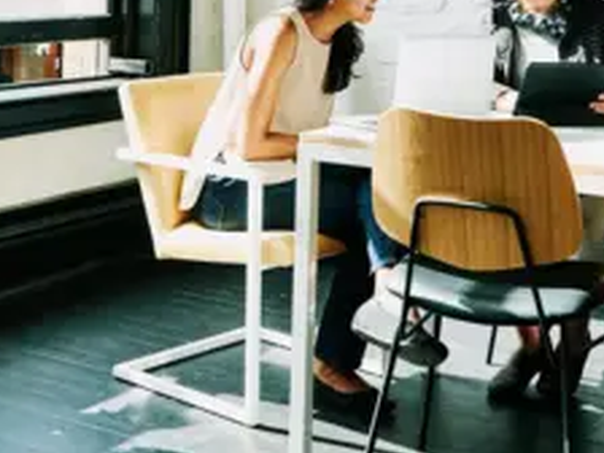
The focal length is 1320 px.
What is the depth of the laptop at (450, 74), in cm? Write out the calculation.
Edge pixels: (392, 90), (498, 90)
Actual span: about 24.3 cm
Span in the image = 498 - 392 = 106 px
Distance = focal length * actual span / span in the image = 1320 * 24.3 / 106 = 302.6 cm
